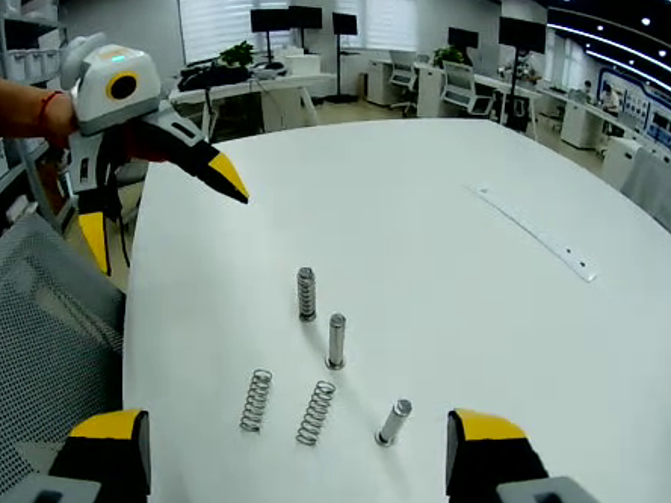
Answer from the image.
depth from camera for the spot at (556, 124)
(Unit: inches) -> 180.9 in
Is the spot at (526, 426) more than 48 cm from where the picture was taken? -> no
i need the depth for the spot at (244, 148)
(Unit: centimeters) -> 71.5 cm
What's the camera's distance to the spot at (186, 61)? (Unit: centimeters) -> 351.1 cm
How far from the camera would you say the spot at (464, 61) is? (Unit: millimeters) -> 3417 mm
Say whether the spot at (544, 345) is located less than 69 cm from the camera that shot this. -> yes
